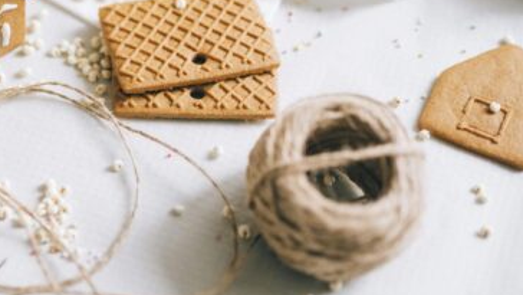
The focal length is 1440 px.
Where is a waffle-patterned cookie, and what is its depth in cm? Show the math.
Position in the image: (187, 39)
Endpoints: (107, 45), (272, 35)
Size in the image = √((272 − 107)² + (45 − 35)²) = 165 px
Real size ≈ 7.9 cm
Distance = focal length × real size / size in the image = 1440 × 7.9 / 165 = 68.9 cm
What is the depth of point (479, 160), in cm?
66.5
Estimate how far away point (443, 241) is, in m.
0.64
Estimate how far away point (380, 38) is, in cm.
71.0
